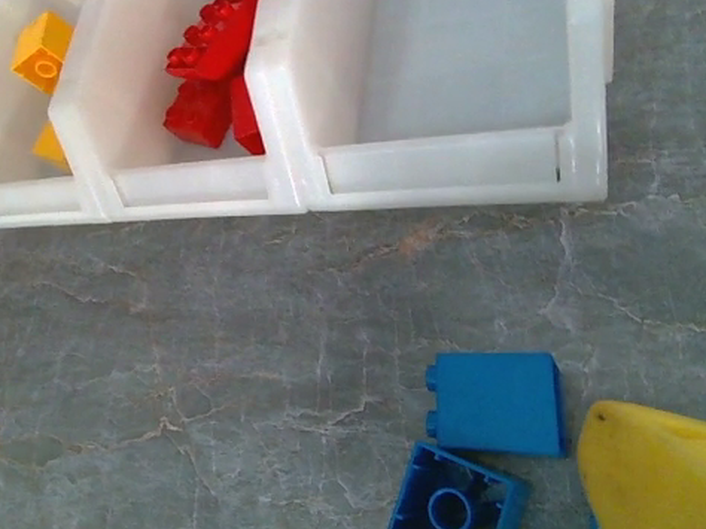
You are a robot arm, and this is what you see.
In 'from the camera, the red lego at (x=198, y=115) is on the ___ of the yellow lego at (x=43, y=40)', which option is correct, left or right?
right

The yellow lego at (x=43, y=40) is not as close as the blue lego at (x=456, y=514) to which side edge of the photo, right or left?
right

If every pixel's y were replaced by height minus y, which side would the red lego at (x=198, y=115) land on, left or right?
left

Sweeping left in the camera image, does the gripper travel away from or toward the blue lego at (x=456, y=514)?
away from

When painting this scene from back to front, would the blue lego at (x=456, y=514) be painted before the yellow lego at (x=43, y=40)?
no

